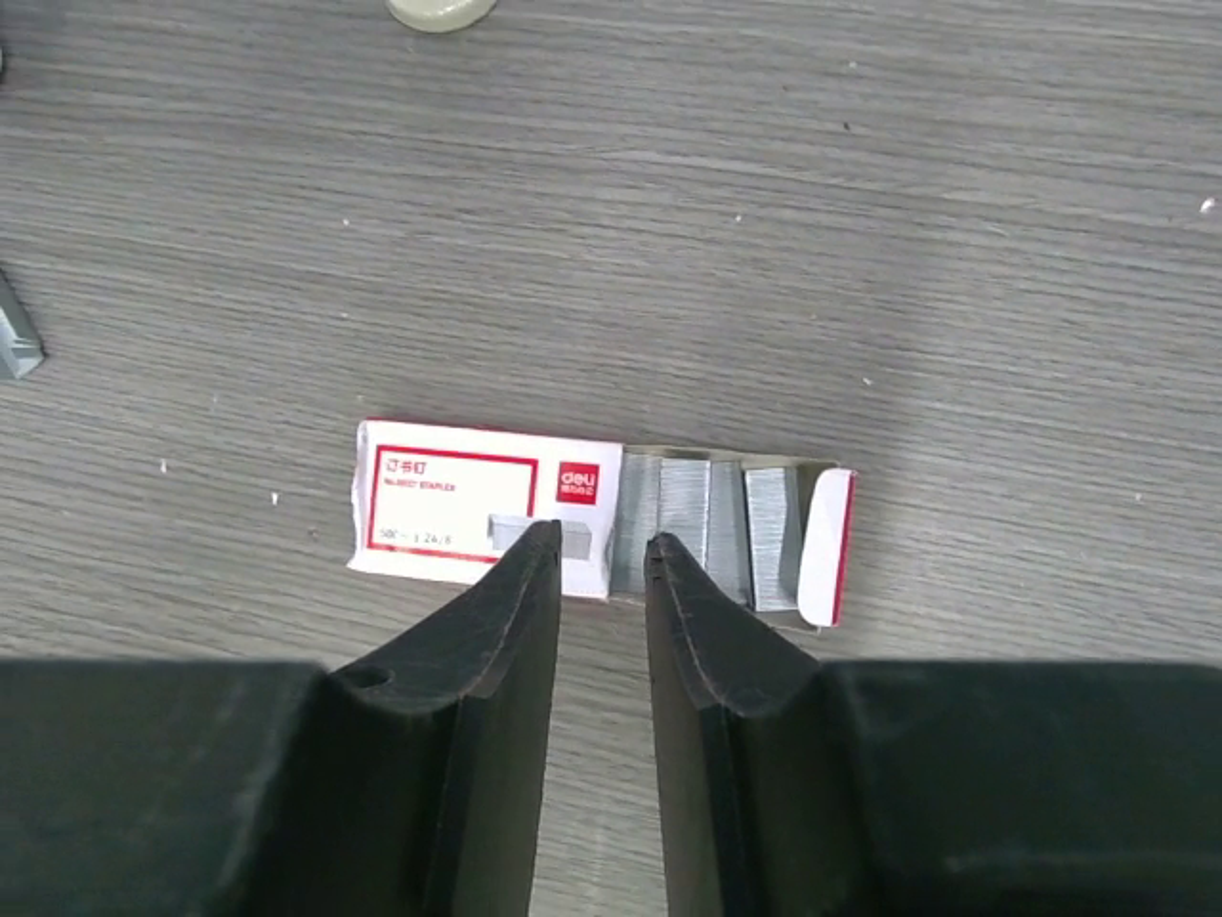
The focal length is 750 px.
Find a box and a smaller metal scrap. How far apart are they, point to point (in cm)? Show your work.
Box: pixel (443, 495), depth ≈ 18.6 cm
Smaller metal scrap: pixel (20, 339), depth ≈ 20.7 cm
Difference across the image ≈ 13.1 cm
Depth difference = 20.7 - 18.6 = 2.1 cm
Straight-line distance = √(difference across the image² + depth difference²) = √(13.1² + 2.1²) = 13.3 cm
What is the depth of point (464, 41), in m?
0.203
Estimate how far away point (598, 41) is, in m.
0.199
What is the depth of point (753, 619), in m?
0.097
